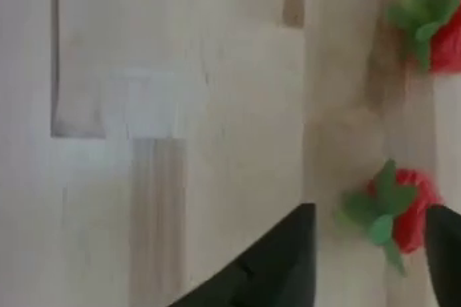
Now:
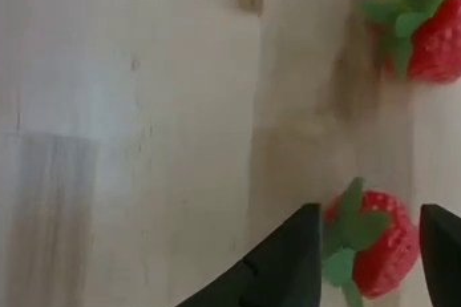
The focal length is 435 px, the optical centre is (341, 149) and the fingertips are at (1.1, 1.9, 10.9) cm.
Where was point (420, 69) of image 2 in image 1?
[439, 66]
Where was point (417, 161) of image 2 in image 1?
[440, 140]
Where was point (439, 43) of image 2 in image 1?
[453, 44]
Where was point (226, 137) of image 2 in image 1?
[280, 131]
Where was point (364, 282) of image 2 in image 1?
[402, 240]
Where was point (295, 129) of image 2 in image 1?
[337, 121]
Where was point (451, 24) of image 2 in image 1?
out of view
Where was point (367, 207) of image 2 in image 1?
[399, 182]
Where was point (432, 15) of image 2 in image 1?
[446, 22]
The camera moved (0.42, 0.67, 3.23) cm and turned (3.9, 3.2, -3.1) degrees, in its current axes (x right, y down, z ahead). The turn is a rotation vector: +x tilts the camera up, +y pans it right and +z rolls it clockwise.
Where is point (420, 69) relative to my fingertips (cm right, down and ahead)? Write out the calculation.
Same point in image 1: (439, 66)
Lens distortion: small
With the camera's turn undone = (439, 66) rotated by (-3.9, -3.2, 3.1) degrees = (416, 102)
Disparity in y = 102 - 69 = 33 px
Pixels from centre = 102 - 149 = -47 px
Depth = (focal length * move down - pixels from centre * move ahead) / disparity = (435 * 0.67 - (-47) * 3.23) / 33 = (291.45 - (-151.81)) / 33 = 443.26 / 33 = 13.4 cm
Right of the camera = (x - centre x) * depth / focal length = (420 - 341) * 13.4 / 435 = 2.4 cm
Down from the camera = (y - centre y) * depth / focal length = (69 - 149) * 13.4 / 435 = -2.5 cm
From the fingertips = (right, down, depth) - fingertips = (2.4, -2.5, 13.4) - (1.1, 1.9, 10.9) = (1.3, -4.4, 2.5) cm
Between the fingers? no
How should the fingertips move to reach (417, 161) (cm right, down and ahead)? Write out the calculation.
Same point in image 1: (440, 140)
Lens distortion: small
With the camera's turn undone = (440, 140) rotated by (-3.9, -3.2, 3.1) degrees = (414, 174)
Disparity in y = 174 - 161 = 13 px
Pixels from centre = 174 - 149 = 25 px
Depth = (focal length * move down - pixels from centre * move ahead) / disparity = (435 * 0.67 - 25 * 3.23) / 13 = (291.45 - 80.75) / 13 = 210.7 / 13 = 16.2 cm
Right of the camera = (x - centre x) * depth / focal length = (417 - 341) * 16.2 / 435 = 2.8 cm
Down from the camera = (y - centre y) * depth / focal length = (161 - 149) * 16.2 / 435 = 0.4 cm
From the fingertips = (right, down, depth) - fingertips = (2.8, 0.4, 16.2) - (1.1, 1.9, 10.9) = (1.7, -1.5, 5.3) cm
Between the fingers? no
